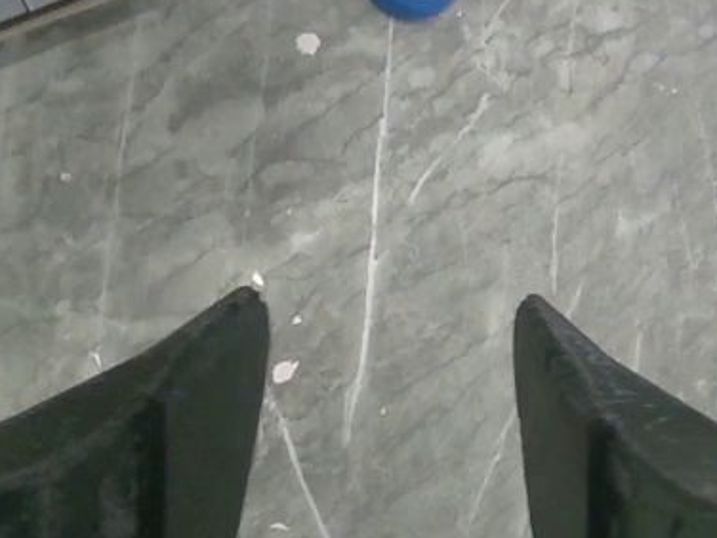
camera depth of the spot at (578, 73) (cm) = 28.7
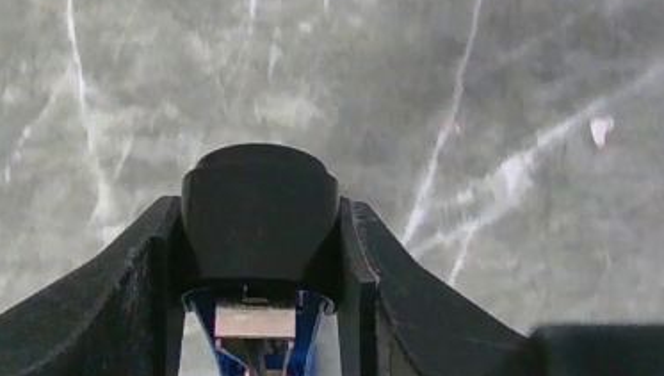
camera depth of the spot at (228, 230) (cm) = 12.3
